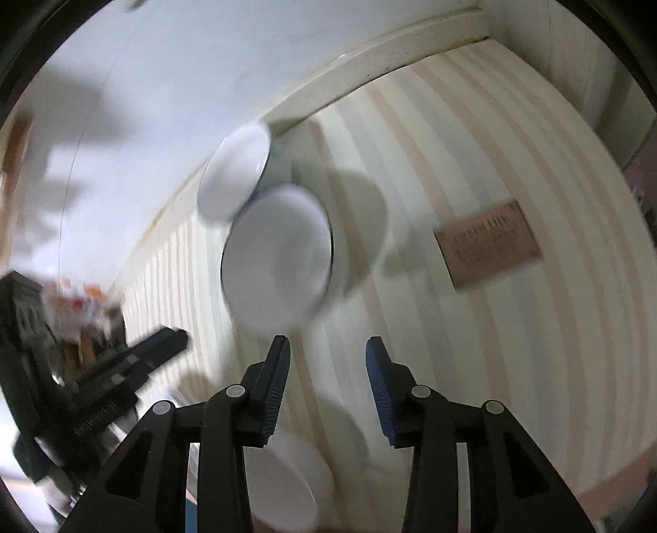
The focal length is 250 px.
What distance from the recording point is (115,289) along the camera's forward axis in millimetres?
550

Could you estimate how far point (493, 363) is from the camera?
0.15 meters

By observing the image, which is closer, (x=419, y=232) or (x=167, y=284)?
(x=419, y=232)

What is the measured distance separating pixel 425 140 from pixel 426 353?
18.9 centimetres

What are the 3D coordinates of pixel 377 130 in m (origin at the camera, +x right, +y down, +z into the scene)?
(0.050, -0.150, 0.225)

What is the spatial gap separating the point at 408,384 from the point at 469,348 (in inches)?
4.55

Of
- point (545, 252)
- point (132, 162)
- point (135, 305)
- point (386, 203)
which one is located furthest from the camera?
point (135, 305)

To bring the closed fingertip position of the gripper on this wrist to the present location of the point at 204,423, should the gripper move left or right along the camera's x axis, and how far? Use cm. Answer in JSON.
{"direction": "left", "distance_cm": 3.7}

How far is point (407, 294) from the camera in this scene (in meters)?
0.20

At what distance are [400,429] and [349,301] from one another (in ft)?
0.51

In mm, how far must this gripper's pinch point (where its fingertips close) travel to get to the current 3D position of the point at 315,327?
106

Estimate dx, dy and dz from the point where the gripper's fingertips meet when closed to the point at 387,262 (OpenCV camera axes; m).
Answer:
(0.048, -0.049, 0.078)

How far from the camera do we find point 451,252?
18.1cm

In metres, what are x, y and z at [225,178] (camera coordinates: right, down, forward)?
(-0.116, -0.111, 0.255)

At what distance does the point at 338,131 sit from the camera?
0.25 metres

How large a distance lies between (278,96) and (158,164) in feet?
0.64

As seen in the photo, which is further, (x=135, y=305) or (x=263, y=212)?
(x=135, y=305)

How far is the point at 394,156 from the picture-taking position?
21.4cm

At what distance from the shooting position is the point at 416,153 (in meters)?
0.20

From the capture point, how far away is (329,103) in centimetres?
26.3

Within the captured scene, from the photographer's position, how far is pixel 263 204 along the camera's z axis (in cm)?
19.8

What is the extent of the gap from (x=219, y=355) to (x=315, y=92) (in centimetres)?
35.3

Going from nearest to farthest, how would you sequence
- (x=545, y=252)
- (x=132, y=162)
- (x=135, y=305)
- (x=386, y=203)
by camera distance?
(x=545, y=252) → (x=386, y=203) → (x=132, y=162) → (x=135, y=305)

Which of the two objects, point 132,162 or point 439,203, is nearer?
point 439,203

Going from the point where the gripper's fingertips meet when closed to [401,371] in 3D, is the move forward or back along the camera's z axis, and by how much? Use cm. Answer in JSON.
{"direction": "back", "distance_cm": 4.1}

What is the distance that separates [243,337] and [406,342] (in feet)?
0.61

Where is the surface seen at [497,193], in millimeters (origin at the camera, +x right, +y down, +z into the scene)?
(137, -68, 165)
